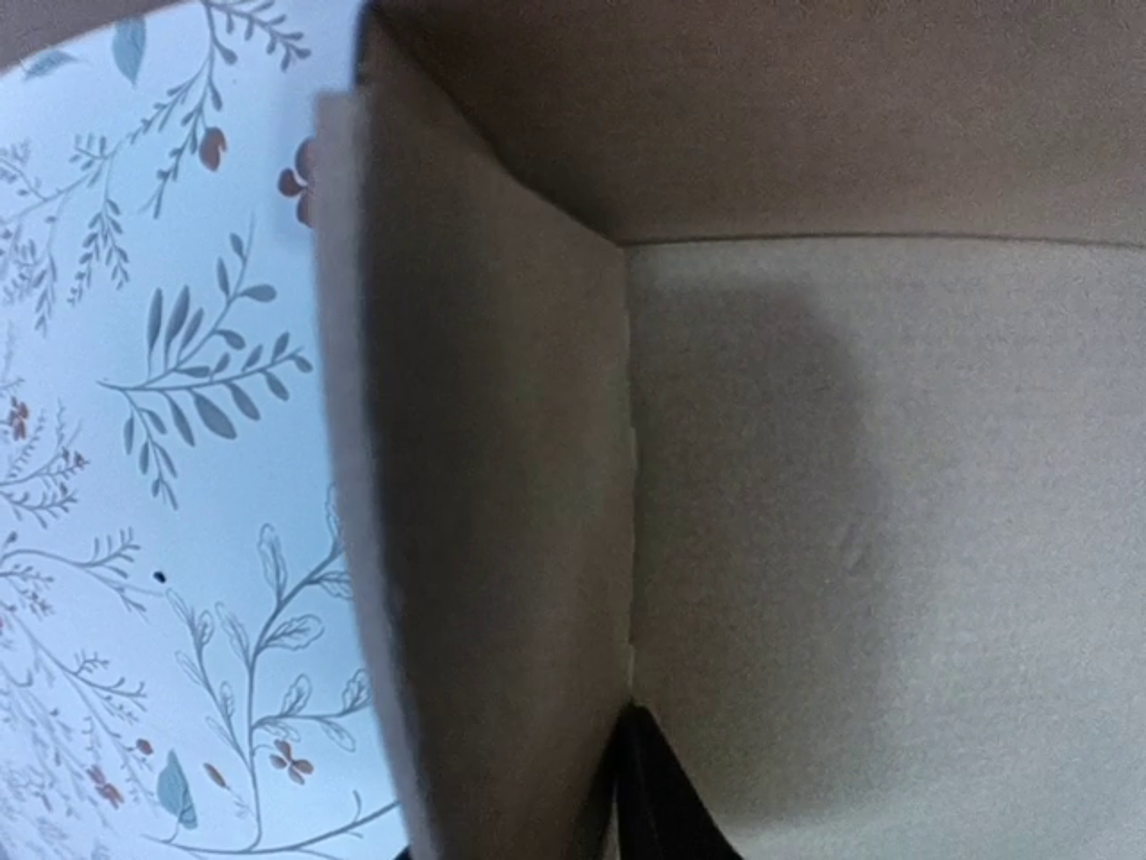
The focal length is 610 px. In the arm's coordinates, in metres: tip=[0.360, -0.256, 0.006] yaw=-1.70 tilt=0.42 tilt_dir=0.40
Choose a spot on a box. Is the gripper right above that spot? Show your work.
Box: at (735, 326)
Spot straight below the gripper: (577, 718)
Error right in the image: about 0.024 m
Error up in the image: about 0.067 m
Image right, in the arm's axes = (cos(yaw), sin(yaw)) = (cos(-1.70), sin(-1.70)) = (-0.129, -0.992)
Image up, in the arm's axes = (-sin(yaw), cos(yaw)) = (0.992, -0.129)
Move = error right * image right + error up * image up = 0.024 * (-0.129, -0.992) + 0.067 * (0.992, -0.129) = (0.063, -0.032) m
Goal = tip + move = (0.360, -0.256) + (0.063, -0.032) = (0.423, -0.288) m
Length of the move = sqrt(0.063^2 + (-0.032)^2) = 0.071 m
Lined up (within 0.02 m)? 0.071 >= 0.02, so no
